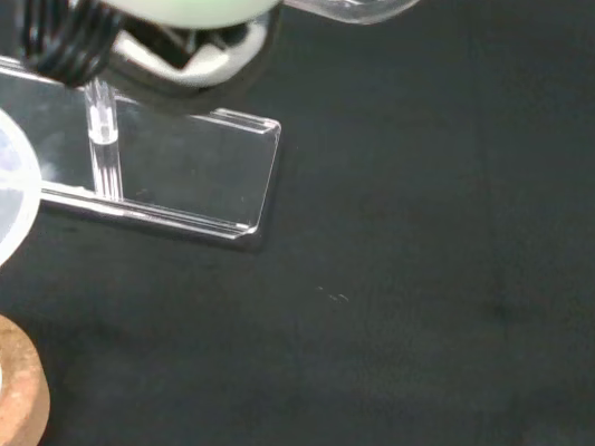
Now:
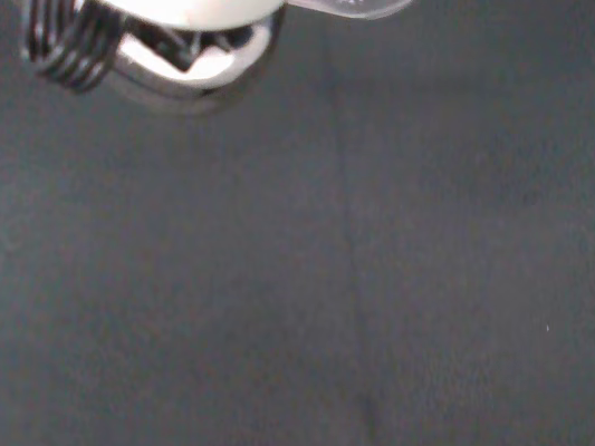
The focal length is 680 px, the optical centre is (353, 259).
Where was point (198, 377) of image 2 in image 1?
[407, 235]
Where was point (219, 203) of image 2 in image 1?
[414, 150]
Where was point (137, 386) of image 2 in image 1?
[374, 231]
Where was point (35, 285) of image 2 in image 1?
[312, 168]
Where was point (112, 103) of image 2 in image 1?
[348, 78]
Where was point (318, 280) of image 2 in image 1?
[471, 205]
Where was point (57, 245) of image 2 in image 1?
[323, 150]
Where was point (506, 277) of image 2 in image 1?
[575, 229]
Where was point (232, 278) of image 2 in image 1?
[423, 191]
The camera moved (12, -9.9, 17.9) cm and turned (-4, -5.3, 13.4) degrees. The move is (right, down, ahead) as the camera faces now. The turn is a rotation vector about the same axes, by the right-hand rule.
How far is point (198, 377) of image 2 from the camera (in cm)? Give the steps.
In image 1: (407, 235)
Lens distortion: small
Corrected for the turn = (407, 235) rotated by (4, 5.3, -13.4) degrees = (458, 168)
Disparity in x = 458 - 198 = 260 px
Pixels from centre = 458 - 353 = 105 px
Depth = (focal length * move right - pixels from centre * move ahead) / disparity = (680 * 12 - 105 * 17.9) / 260 = (8160 - 1879.5) / 260 = 6280.5 / 260 = 24.2 cm
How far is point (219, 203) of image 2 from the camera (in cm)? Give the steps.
In image 1: (414, 150)
Lens distortion: small
Corrected for the turn = (414, 150) rotated by (4, 5.3, -13.4) degrees = (446, 81)
Disparity in x = 446 - 219 = 227 px
Pixels from centre = 446 - 353 = 93 px
Depth = (focal length * move right - pixels from centre * move ahead) / disparity = (680 * 12 - 93 * 17.9) / 227 = (8160 - 1664.7) / 227 = 6495.3 / 227 = 28.6 cm
